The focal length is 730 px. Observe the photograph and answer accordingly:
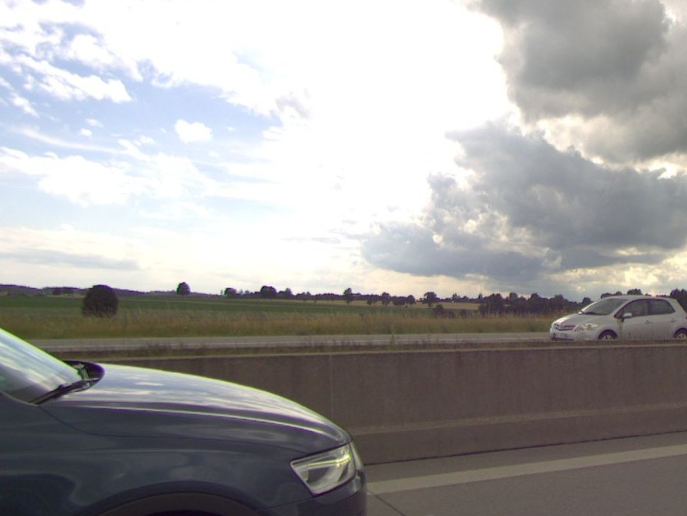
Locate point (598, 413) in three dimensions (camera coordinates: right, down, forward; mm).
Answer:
(2692, 1516, 6998)

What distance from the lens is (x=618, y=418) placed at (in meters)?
7.10

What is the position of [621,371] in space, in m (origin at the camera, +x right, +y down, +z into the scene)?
(3.05, 1.14, 7.24)

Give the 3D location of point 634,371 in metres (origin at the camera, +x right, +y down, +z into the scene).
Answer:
(3.22, 1.16, 7.30)

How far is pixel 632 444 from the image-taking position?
21.2ft

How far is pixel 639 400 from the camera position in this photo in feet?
23.6

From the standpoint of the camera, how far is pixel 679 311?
18.4 metres

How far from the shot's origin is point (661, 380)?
7.38 metres

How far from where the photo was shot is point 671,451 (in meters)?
6.14

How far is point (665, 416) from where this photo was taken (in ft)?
23.8

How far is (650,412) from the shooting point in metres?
7.19

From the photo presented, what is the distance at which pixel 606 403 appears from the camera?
7084 millimetres

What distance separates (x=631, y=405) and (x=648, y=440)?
49 centimetres
